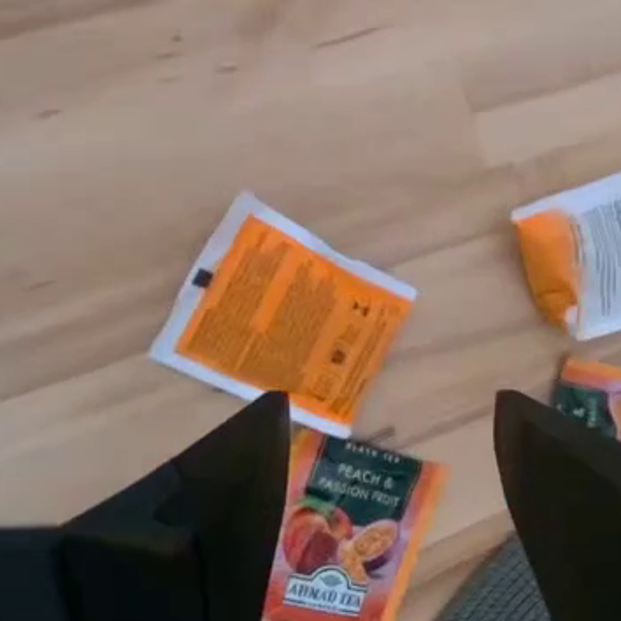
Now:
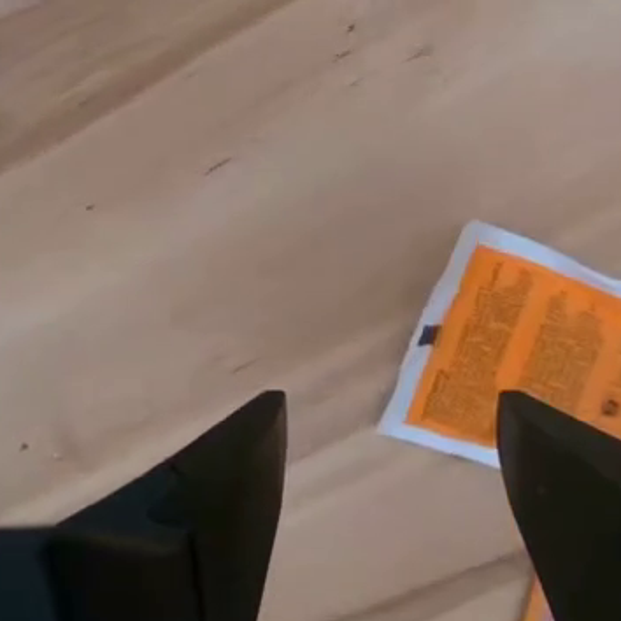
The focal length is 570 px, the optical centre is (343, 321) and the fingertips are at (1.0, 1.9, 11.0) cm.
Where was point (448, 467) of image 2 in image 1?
[208, 396]
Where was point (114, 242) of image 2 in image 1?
out of view
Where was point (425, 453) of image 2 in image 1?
[189, 381]
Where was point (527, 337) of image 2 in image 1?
[279, 291]
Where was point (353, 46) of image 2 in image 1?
[174, 52]
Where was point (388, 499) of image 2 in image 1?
[150, 419]
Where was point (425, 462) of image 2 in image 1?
[188, 390]
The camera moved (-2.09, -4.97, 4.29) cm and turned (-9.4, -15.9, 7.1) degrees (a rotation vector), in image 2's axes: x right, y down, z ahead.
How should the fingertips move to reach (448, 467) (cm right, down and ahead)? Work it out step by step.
Match in image 1: (208, 396)
Lens distortion: small
Without the rotation = (208, 396) rotated by (9.4, 15.9, -7.1) degrees = (373, 307)
Parallax in y = 307 − 467 = -160 px
Pixels from centre = 307 − 321 = -14 px
Depth = (focal length × move down − pixels from centre × move ahead) / parallax = (570 × (-4.97) − (-14) × 4.29) / (-160) = (-2832.9 − (-60.06)) / (-160) = -2772.84 / (-160) = 17.3 cm
Right of the camera = (x − centre x) × depth / focal length = (448 − 343) × 17.3 / 570 = 3.2 cm
Down from the camera = (y − centre y) × depth / focal length = (467 − 321) × 17.3 / 570 = 4.4 cm
Offset = (right, down, depth) − fingertips = (3.2, 4.4, 17.3) − (1.0, 1.9, 11.0) = (2.2, 2.5, 6.3) cm
Between the fingers? no
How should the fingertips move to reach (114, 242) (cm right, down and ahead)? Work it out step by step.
Match in image 1: out of view, so can't triangulate
Depth by eye ≈ 15.9 cm
Right of the camera = (x − centre x) × depth / focal length = (114 − 343) × 15.9 / 570 = -6.4 cm
Down from the camera = (y − centre y) × depth / focal length = (242 − 321) × 15.9 / 570 = -2.2 cm
Offset = (right, down, depth) − fingertips = (-6.4, -2.2, 15.9) − (1.0, 1.9, 11.0) = (-7.4, -4.1, 4.9) cm
Between the fingers? no
